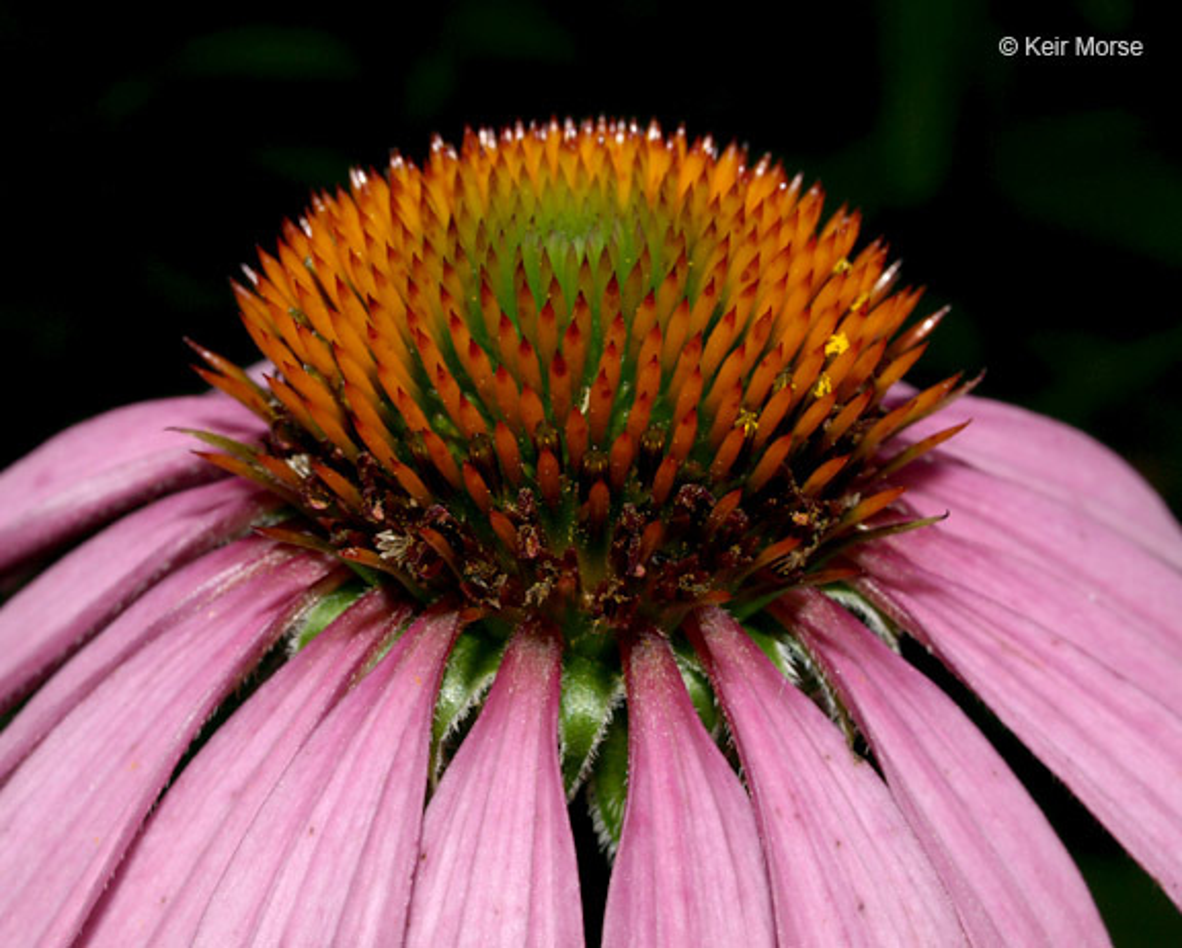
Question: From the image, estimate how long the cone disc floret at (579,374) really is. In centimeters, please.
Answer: ~3.3 cm.

